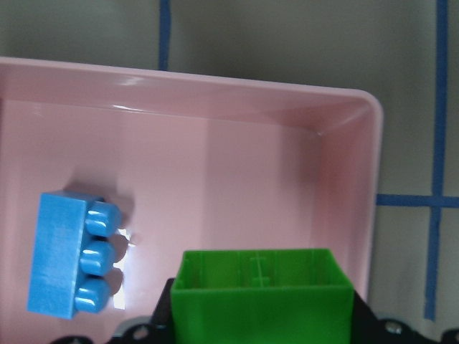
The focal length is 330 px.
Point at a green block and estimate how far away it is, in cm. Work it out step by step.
Pixel: (262, 297)
Opposite edges: (171, 296), (355, 296)
Size in the image = 355 - 171 = 184 px
Actual size: about 6.7 cm
Distance from the camera = focal length * actual size / size in the image = 330 * 6.7 / 184 = 12.0 cm
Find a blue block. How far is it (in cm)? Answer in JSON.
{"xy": [75, 265], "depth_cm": 26.5}
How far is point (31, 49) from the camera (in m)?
0.296
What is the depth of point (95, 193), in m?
0.297
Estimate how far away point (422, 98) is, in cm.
29.6
